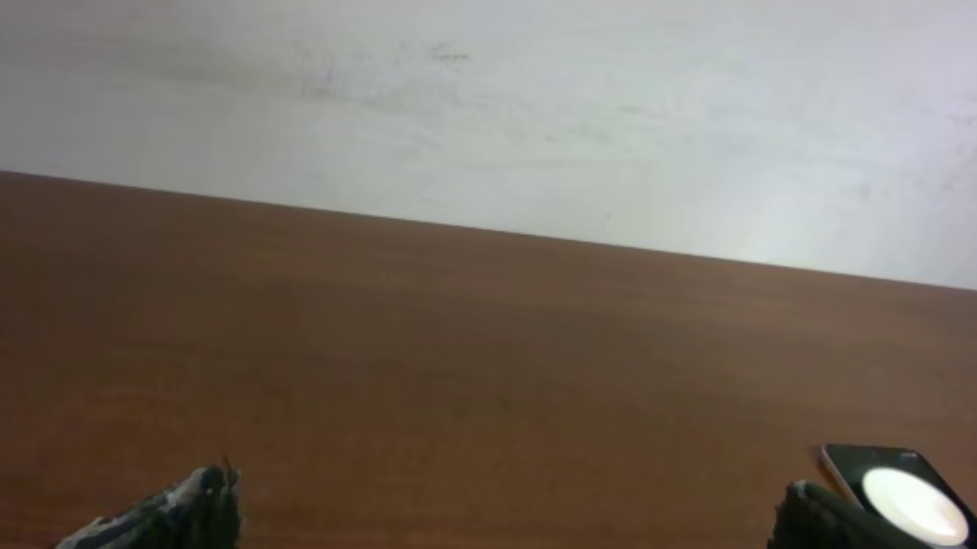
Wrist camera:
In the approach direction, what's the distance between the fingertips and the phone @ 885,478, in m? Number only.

0.203

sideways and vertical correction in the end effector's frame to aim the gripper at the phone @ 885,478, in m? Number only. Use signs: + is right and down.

[+0.230, +0.183]

